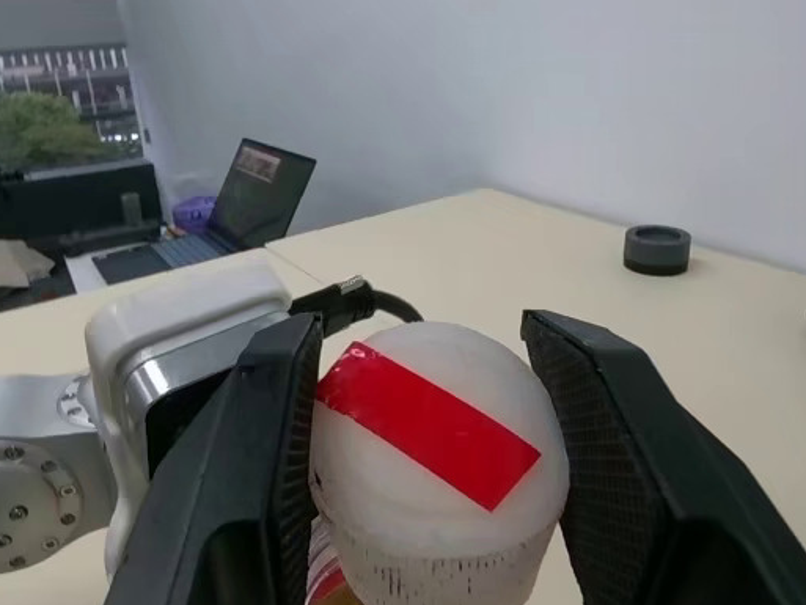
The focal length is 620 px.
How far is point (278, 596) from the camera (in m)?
0.06
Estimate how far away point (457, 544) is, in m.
0.07
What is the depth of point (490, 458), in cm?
7.6
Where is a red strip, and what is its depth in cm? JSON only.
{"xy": [418, 417], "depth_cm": 8.0}
